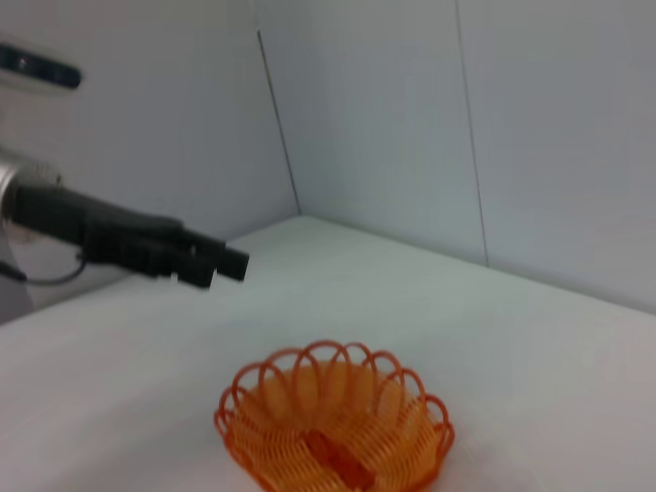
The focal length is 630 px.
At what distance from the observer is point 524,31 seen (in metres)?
0.513

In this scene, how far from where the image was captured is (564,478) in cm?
35.8

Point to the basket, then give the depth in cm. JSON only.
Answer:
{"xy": [334, 425], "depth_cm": 43.5}

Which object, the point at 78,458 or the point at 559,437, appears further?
the point at 78,458

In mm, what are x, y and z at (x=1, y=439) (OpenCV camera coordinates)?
(-270, 160, 530)

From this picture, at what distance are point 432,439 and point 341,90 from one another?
0.504m

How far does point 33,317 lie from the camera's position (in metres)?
0.794

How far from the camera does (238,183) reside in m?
0.926

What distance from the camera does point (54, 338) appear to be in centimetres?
71.2

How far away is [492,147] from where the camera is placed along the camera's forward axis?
58.8 centimetres

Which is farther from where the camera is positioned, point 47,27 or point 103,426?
point 47,27

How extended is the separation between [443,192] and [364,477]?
1.200 ft

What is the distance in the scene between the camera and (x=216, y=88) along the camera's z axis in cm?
88.0

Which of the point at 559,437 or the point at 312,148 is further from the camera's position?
the point at 312,148

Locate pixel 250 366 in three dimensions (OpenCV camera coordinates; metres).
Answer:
(-0.056, 0.087, 0.458)

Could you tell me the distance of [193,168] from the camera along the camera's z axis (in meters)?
0.889

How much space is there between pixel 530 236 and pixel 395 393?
0.819ft

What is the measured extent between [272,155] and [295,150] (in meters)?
0.039
